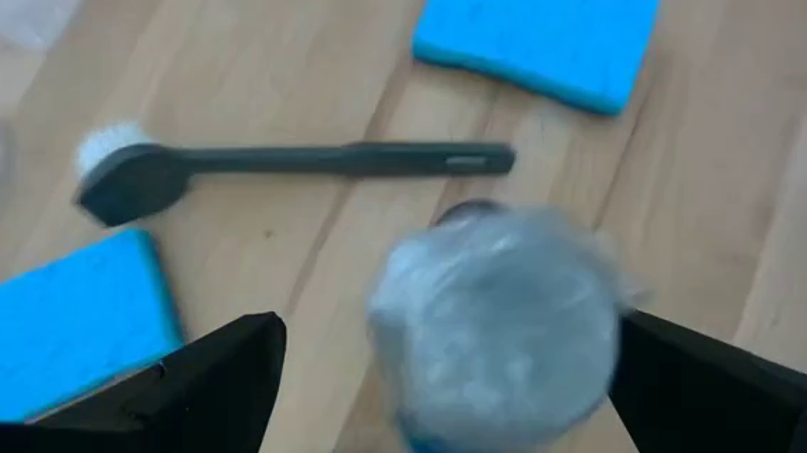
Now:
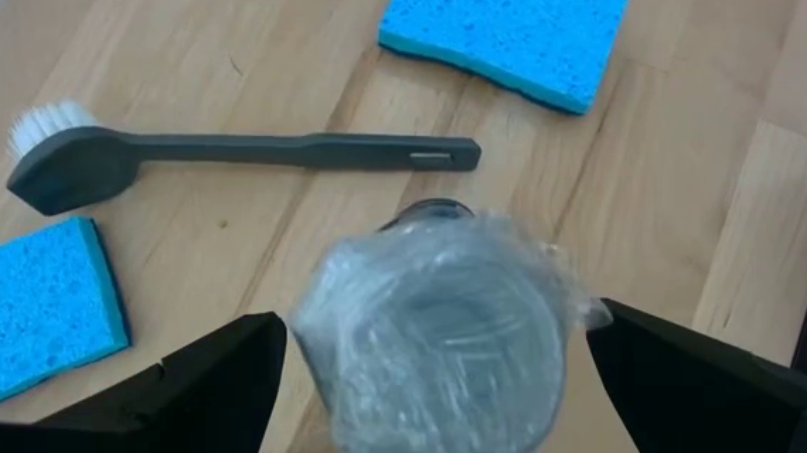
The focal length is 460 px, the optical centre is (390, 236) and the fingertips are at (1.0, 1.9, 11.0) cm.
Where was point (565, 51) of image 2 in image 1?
[597, 54]
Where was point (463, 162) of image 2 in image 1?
[498, 165]
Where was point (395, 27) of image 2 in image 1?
[429, 38]
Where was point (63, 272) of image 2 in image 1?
[122, 281]
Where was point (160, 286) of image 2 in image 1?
[210, 293]
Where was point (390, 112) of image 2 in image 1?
[425, 119]
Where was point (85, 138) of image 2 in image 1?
[140, 155]
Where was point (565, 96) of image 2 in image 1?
[599, 98]
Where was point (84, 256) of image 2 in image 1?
[140, 266]
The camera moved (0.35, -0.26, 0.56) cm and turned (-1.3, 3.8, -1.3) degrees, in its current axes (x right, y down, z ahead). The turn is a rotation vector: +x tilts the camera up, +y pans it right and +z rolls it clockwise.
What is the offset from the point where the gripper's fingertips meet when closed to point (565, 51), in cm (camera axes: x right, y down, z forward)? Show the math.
In image 1: (597, 54)
Lens distortion: small
Corrected for the turn = (597, 54) rotated by (1.3, -3.8, 1.3) degrees = (567, 51)
Shift in x = 567 - 565 = 2 px, too small to triangulate
Depth by eye ≈ 20.9 cm
Right of the camera = (x - centre x) * depth / focal length = (565 - 390) * 20.9 / 460 = 8.0 cm
Down from the camera = (y - centre y) * depth / focal length = (51 - 236) * 20.9 / 460 = -8.4 cm
From the fingertips = (right, down, depth) - fingertips = (8.0, -8.4, 20.9) - (1.0, 1.9, 11.0) = (7.0, -10.3, 9.9) cm
Would the fingertips close on that exact spot? no
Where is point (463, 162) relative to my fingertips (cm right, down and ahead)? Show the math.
In image 1: (498, 165)
Lens distortion: small
Corrected for the turn = (498, 165) rotated by (1.3, -3.8, 1.3) degrees = (468, 157)
Shift in x = 468 - 463 = 5 px, too small to triangulate
Depth by eye ≈ 20.8 cm
Right of the camera = (x - centre x) * depth / focal length = (463 - 390) * 20.8 / 460 = 3.3 cm
Down from the camera = (y - centre y) * depth / focal length = (162 - 236) * 20.8 / 460 = -3.3 cm
From the fingertips = (right, down, depth) - fingertips = (3.3, -3.3, 20.8) - (1.0, 1.9, 11.0) = (2.3, -5.2, 9.8) cm
Would the fingertips close on that exact spot? no
